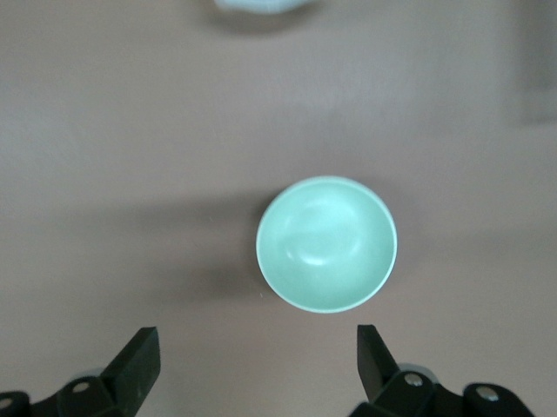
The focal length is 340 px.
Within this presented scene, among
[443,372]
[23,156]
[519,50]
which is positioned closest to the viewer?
[519,50]

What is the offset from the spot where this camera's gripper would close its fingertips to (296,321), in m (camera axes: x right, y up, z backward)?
(0.029, -0.070, -0.224)

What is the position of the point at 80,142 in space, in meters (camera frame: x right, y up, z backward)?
(-0.212, 0.072, -0.354)

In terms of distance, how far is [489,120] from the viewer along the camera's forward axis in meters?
0.339

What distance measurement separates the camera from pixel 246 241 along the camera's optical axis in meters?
0.371

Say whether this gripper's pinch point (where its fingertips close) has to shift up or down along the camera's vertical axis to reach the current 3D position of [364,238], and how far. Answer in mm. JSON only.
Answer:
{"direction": "up", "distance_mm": 30}

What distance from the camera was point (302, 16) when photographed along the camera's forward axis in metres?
0.325

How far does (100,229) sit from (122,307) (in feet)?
0.312

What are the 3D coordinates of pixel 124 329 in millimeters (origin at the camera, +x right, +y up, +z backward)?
(-185, -141, -394)

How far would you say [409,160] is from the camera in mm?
351

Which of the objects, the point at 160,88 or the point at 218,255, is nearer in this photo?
the point at 160,88

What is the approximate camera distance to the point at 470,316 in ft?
1.248

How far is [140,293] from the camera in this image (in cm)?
38.5

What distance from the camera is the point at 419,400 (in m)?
0.094

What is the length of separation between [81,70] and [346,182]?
29.2cm

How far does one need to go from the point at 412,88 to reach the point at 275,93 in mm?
137

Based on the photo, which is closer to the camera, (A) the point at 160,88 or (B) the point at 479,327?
(A) the point at 160,88

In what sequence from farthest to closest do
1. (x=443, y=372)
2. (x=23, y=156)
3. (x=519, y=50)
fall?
(x=443, y=372) > (x=23, y=156) > (x=519, y=50)

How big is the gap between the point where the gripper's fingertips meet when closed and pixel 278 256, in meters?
0.198

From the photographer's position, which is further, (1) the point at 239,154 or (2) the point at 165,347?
(2) the point at 165,347

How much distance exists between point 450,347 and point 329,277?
0.559ft

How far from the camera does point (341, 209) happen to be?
0.353 meters

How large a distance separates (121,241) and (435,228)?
0.347 m

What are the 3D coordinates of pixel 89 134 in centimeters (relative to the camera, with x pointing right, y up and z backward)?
(-20.2, 8.0, -35.2)

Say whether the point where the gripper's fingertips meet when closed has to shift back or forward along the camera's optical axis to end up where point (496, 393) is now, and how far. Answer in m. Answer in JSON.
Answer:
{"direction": "back", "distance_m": 0.071}

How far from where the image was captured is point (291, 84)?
338 millimetres

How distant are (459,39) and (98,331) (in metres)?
0.503
